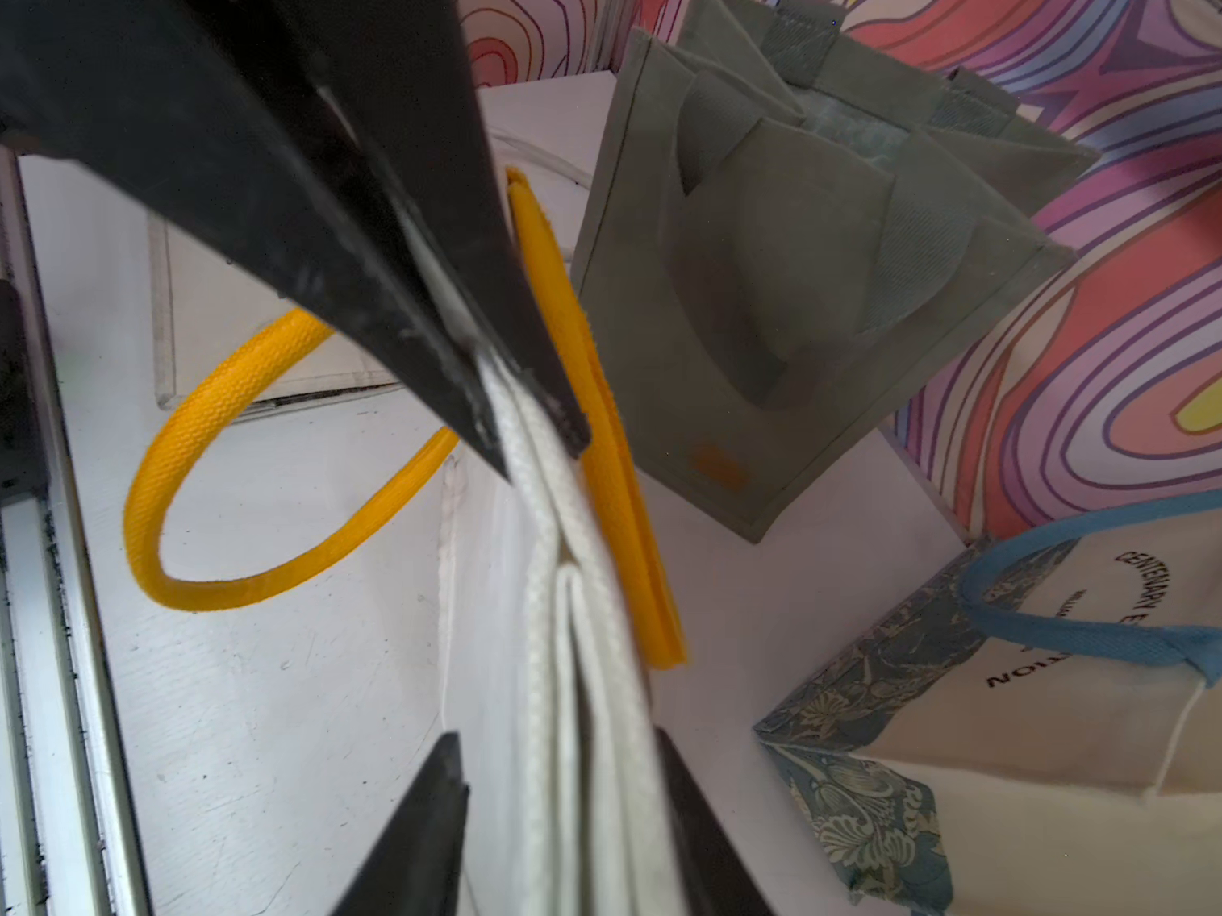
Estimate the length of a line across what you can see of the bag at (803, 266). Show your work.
True size ≈ 25.3 cm
Edges: (605, 133), (945, 362)
Size in the image = √((945 − 605)² + (362 − 133)²) = 410 px
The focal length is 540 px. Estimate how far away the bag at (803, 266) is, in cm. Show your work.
Distance from the camera = focal length × true size / size in the image = 540 × 25.3 / 410 = 33.3 cm
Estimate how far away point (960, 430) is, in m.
0.56
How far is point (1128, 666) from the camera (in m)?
0.27
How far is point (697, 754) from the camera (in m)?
0.41
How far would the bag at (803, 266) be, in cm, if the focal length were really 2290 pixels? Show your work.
Distance from the camera = focal length × true size / size in the image = 2290 × 25.3 / 410 = 141.3 cm
